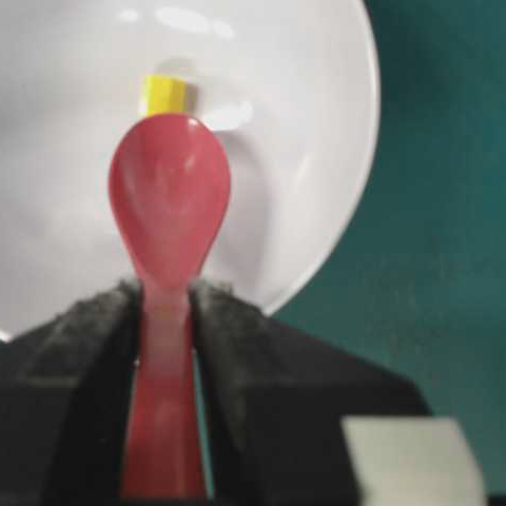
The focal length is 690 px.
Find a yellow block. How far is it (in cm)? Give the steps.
Location: (170, 94)
Endpoints: (142, 95), (183, 95)
Apparent size = 183 - 142 = 41 px
Real size ~ 1.4 cm
Distance = focal length * real size / apparent size = 690 * 1.4 / 41 = 23.6 cm
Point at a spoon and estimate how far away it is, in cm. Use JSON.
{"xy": [170, 201], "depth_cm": 18.4}
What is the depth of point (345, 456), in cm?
7.8
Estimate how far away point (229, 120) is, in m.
0.230
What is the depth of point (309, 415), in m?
0.082
